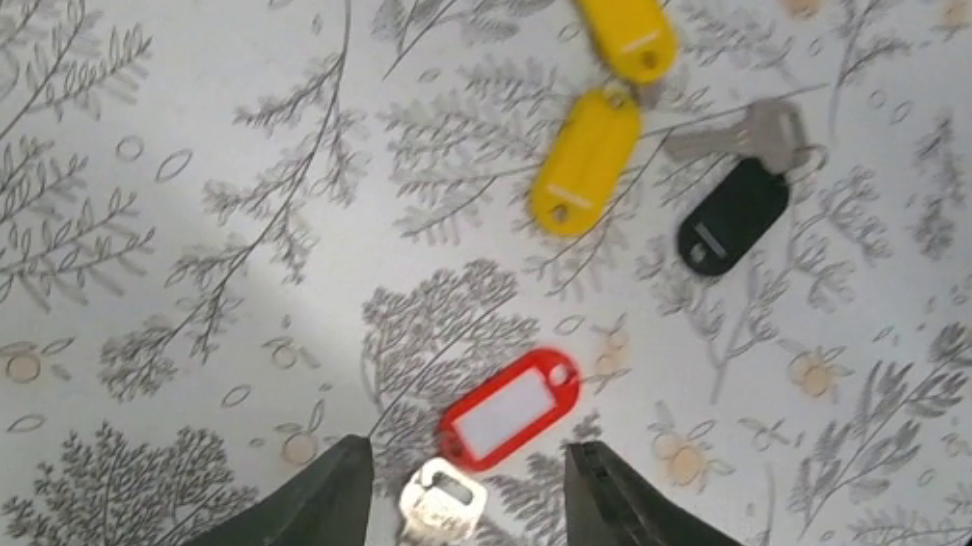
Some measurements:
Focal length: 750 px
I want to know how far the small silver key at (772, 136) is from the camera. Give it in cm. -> Roughly 25.0 cm.
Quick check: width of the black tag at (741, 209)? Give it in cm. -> It's about 2.2 cm across.
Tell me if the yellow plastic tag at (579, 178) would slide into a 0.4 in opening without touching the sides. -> no
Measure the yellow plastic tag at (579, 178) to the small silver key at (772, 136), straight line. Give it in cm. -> Straight line: 7.6 cm.
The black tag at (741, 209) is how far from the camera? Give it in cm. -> Somewhere near 24.3 cm.
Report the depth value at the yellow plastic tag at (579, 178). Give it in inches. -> The camera is 8.8 in from the yellow plastic tag at (579, 178).
